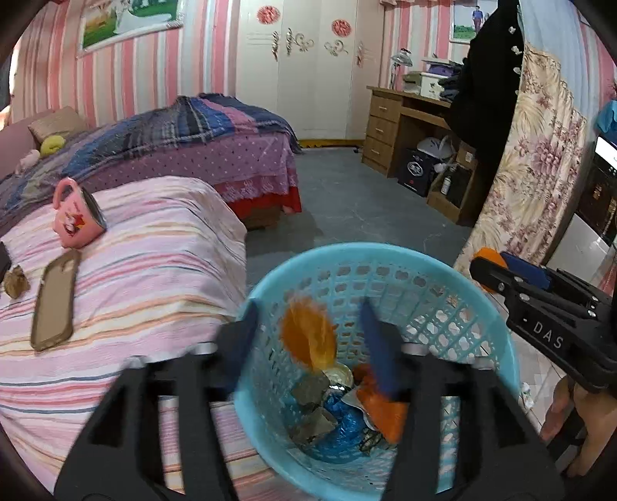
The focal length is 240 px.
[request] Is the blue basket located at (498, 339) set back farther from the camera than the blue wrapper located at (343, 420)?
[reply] no
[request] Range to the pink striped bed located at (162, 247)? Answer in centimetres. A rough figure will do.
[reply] The z-distance from the camera to the pink striped bed located at (162, 247) is 23 centimetres.
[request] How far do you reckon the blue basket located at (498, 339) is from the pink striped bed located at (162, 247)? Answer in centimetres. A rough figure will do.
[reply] As the crow flies, the blue basket located at (498, 339) to the pink striped bed located at (162, 247) is 37 centimetres.
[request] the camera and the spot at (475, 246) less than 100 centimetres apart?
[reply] yes
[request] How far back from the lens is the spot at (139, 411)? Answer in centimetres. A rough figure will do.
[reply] In this image, the depth of the spot at (139, 411) is roughly 4 centimetres.
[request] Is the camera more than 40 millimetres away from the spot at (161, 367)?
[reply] yes
